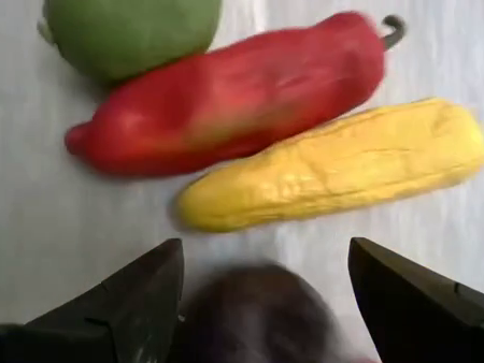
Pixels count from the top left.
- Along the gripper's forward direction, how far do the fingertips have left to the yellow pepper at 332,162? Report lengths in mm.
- Something like 47 mm.
